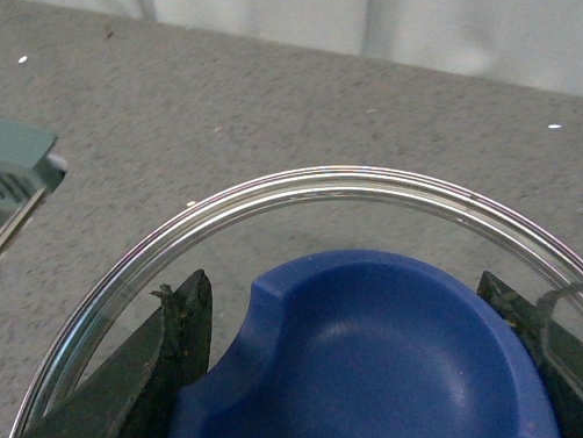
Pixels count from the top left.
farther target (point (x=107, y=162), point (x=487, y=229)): Point (x=107, y=162).
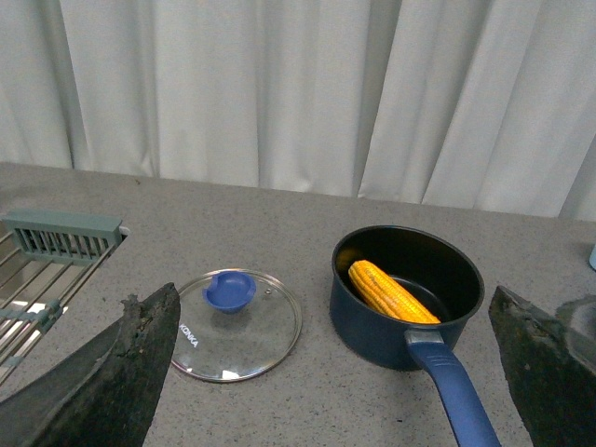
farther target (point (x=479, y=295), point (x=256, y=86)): Point (x=256, y=86).
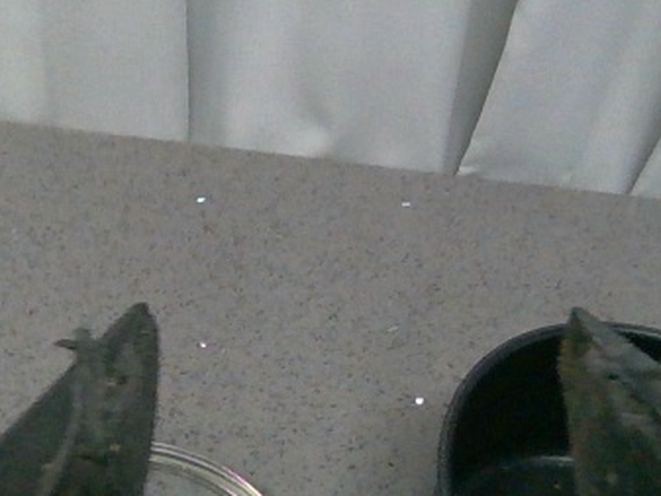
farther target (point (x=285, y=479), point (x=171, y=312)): Point (x=171, y=312).
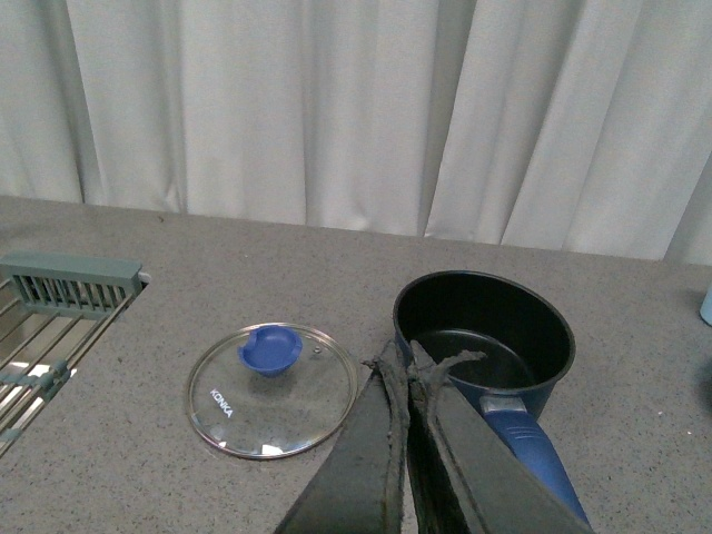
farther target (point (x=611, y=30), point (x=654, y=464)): Point (x=611, y=30).
